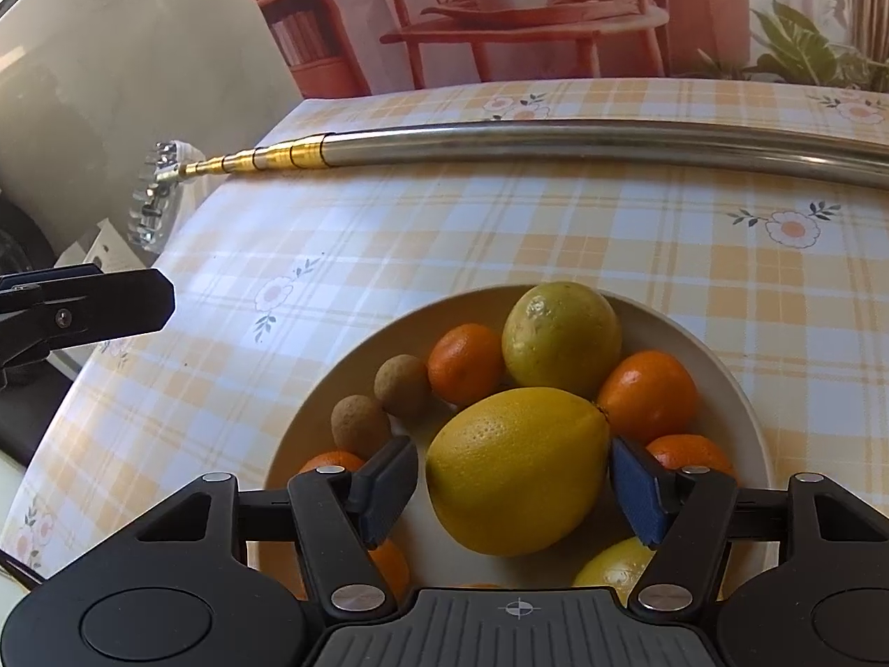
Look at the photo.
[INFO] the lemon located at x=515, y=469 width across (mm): 46
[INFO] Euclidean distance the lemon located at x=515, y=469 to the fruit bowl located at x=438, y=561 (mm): 95
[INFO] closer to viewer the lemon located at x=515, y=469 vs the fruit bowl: lemon
